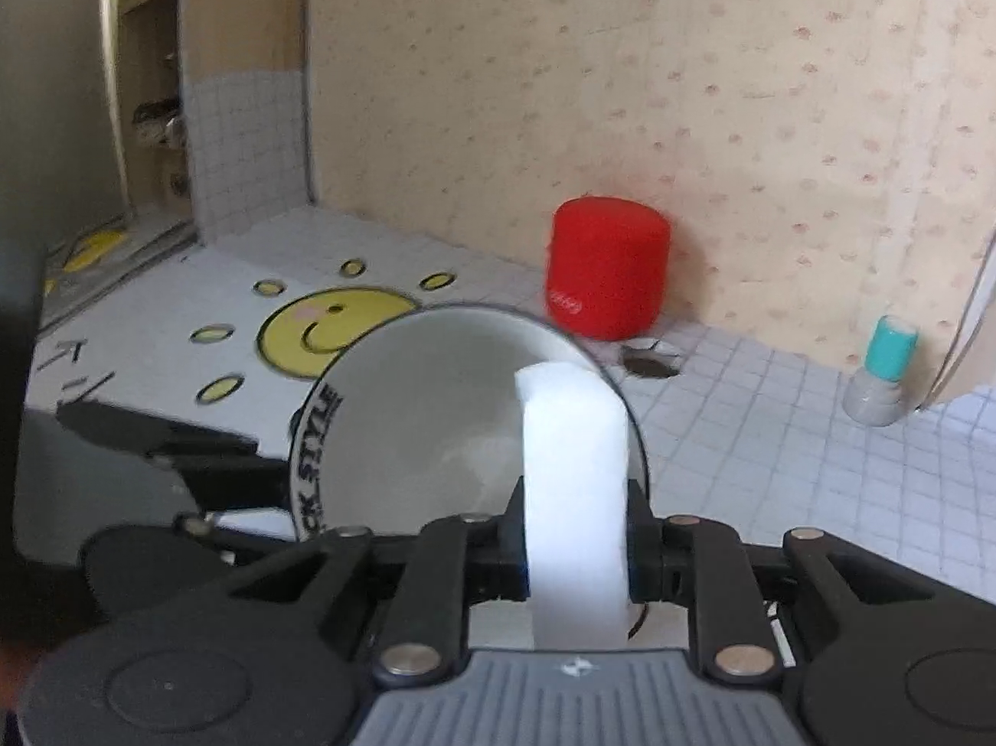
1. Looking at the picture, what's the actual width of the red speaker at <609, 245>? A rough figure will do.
about 8 cm
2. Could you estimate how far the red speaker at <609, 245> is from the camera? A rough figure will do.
about 34 cm
